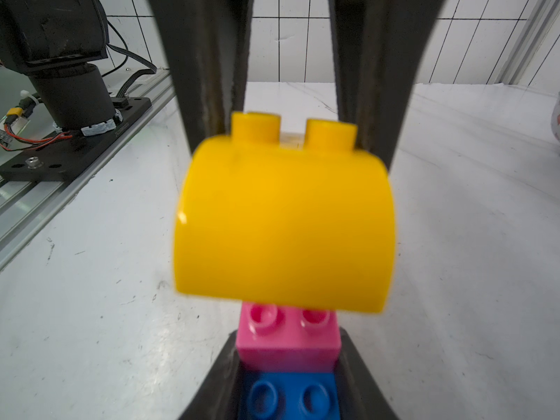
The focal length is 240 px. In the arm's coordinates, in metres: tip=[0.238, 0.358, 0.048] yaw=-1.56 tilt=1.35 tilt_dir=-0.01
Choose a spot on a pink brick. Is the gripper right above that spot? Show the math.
Pink brick: pixel (288, 336)
Going straight down, the gripper lands at: (282, 374)
Gap right in the picture ≈ -0.002 m
Gap up in the picture ≈ -0.010 m, after correcting for the viewing angle (in raw pixels, the point is above the landing spot)
Picture right, in the arm's axes = (cos(yaw), sin(yaw)) = (cos(-1.56), sin(-1.56)) = (0.011, -1.000)
Picture up, in the arm's axes = (-sin(yaw), cos(yaw)) = (1.000, 0.011)
Move = gap right × picture right + gap up × picture up = -0.002 × (0.011, -1.000) + (-0.010) × (1.000, 0.011) = (-0.010, 0.002) m
Target = tip + move = (0.238, 0.358) + (-0.010, 0.002) = (0.228, 0.360) m
Length of the move = √((-0.010)² + 0.002²) = 0.010 m
Lined up (within 0.02 m)? 0.010 < 0.02, so yes
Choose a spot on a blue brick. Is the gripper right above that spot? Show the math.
Blue brick: pixel (288, 396)
Going straight down, the gripper lands at: (282, 374)
Gap right in the picture ≈ -0.001 m
Gap up in the picture ≈ -0.019 m
Picture right, in the arm's axes = (cos(yaw), sin(yaw)) = (cos(-1.56), sin(-1.56)) = (0.011, -1.000)
Picture up, in the arm's axes = (-sin(yaw), cos(yaw)) = (1.000, 0.011)
Move = gap right × picture right + gap up × picture up = -0.001 × (0.011, -1.000) + (-0.019) × (1.000, 0.011) = (-0.019, 0.001) m
Target = tip + move = (0.238, 0.358) + (-0.019, 0.001) = (0.219, 0.359) m
Length of the move = √((-0.019)² + 0.001²) = 0.019 m
Lined up (within 0.02 m)? 0.019 < 0.02, so yes
